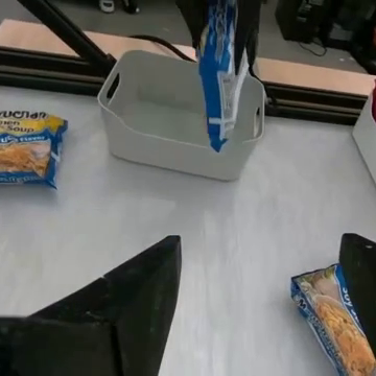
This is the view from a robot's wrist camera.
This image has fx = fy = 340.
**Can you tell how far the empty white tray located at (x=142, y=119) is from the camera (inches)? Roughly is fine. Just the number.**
19

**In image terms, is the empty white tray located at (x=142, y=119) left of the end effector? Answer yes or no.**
Yes.

